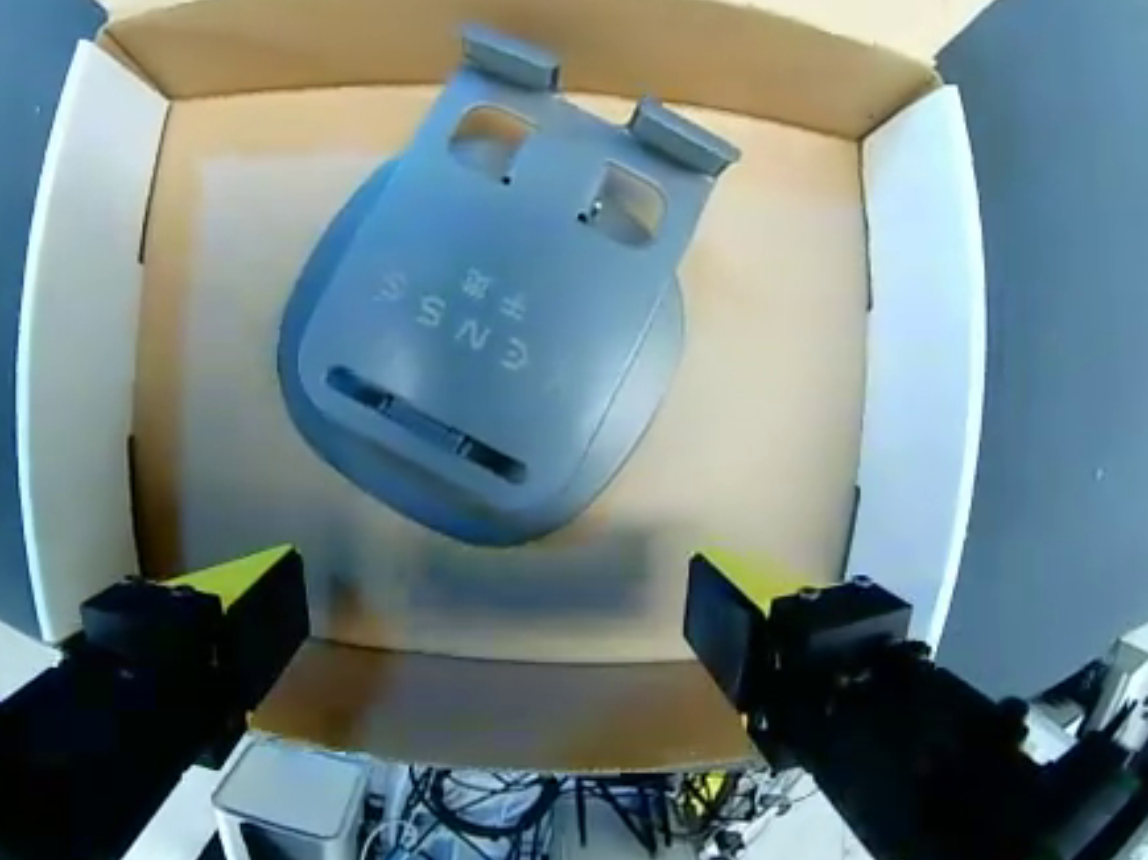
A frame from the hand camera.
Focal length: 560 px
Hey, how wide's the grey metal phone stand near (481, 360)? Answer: Somewhere near 7.7 centimeters.
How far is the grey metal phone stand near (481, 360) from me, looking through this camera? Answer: About 10.0 centimeters.
